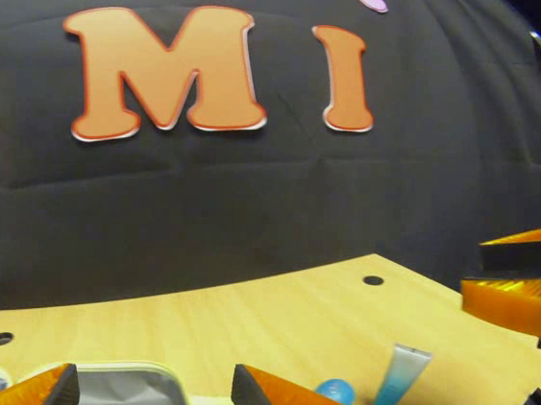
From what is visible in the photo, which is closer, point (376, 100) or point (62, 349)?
point (62, 349)

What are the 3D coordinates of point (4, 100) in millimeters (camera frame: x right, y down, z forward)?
(-483, -261, 406)

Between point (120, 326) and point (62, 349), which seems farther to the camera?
point (120, 326)

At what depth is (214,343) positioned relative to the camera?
0.510 meters

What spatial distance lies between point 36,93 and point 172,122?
0.930 ft

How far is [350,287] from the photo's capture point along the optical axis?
2.443ft

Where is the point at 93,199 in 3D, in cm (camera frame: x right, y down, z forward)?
(-34.8, -1.5, 54.0)

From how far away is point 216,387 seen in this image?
1.285 ft

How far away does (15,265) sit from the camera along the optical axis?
1.623 feet

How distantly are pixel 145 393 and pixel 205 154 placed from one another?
1.670 feet

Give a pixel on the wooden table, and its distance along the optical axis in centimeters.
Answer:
[212,328], 55.5 centimeters

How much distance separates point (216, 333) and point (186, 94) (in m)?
0.533

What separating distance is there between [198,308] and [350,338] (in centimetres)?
34.0

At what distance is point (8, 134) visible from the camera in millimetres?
428

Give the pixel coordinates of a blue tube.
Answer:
[400,378]

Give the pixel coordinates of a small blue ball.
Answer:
(334, 391)

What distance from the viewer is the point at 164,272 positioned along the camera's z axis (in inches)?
25.55

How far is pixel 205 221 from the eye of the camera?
2.147 ft

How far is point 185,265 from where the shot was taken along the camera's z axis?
0.667 meters

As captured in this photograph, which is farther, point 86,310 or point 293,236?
point 293,236
